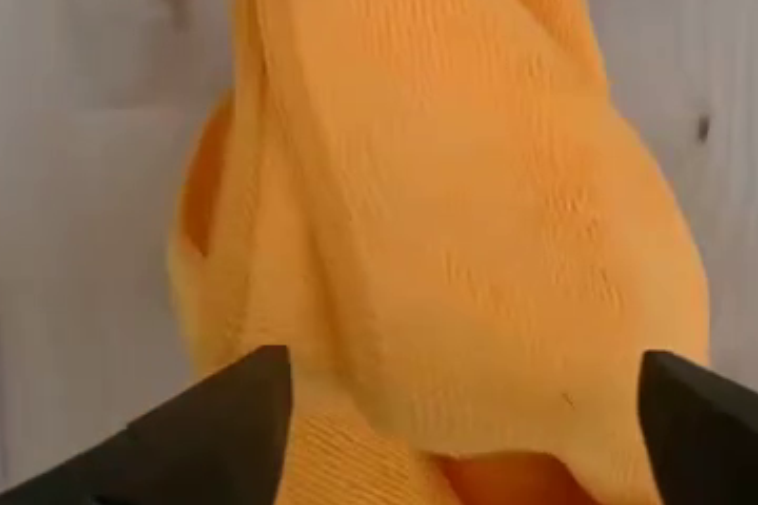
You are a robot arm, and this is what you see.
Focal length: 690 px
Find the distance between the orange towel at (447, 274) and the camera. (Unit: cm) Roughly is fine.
11cm
